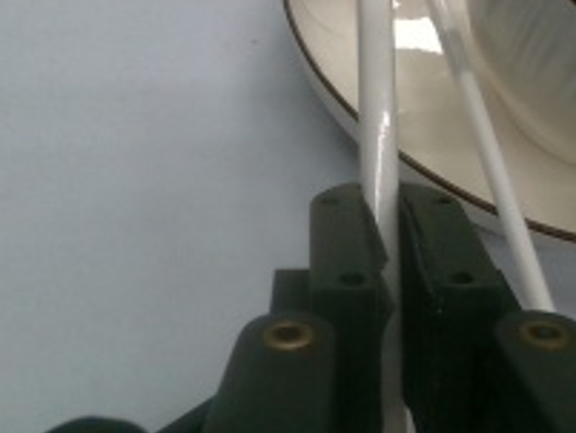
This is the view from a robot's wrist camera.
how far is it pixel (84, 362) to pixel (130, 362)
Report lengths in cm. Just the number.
1.0
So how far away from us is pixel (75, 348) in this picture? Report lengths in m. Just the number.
0.150
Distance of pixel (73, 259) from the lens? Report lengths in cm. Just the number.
16.2
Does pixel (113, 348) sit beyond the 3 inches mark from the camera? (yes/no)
yes
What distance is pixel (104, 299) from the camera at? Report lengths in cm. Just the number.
15.7
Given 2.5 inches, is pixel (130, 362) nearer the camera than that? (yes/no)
no
